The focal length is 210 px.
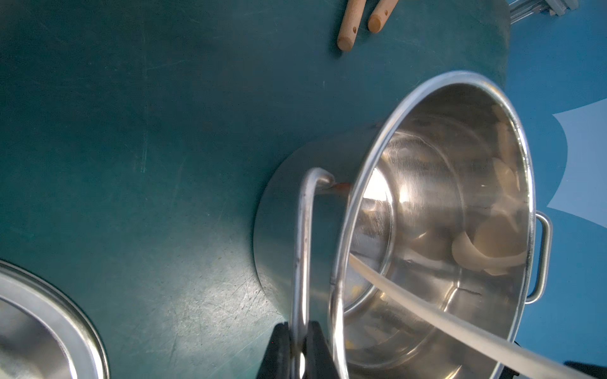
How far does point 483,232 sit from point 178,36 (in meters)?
0.355

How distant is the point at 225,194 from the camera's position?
0.231 m

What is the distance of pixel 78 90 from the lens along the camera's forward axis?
17.0cm

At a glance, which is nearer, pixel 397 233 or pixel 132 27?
pixel 132 27

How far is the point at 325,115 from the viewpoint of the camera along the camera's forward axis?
0.933ft

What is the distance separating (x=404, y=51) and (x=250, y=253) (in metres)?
0.382

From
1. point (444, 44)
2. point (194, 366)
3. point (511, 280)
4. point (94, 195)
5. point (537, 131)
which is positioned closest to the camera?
point (94, 195)

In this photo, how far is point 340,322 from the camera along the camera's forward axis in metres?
0.097

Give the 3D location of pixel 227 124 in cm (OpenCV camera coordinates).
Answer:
(-7.9, -7.0, 22.7)

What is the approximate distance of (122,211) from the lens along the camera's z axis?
0.190 meters

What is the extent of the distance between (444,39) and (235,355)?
59.2 cm

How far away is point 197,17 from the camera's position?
0.673ft

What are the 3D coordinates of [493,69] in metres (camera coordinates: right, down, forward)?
(0.463, -0.282, 0.511)

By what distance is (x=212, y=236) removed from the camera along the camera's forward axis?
0.229 meters

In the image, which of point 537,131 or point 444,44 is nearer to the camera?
point 444,44

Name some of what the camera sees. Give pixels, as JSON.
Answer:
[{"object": "wire pot handle", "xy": [304, 230]}]

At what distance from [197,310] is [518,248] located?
0.329 meters

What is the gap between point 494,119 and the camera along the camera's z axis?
6.36 inches
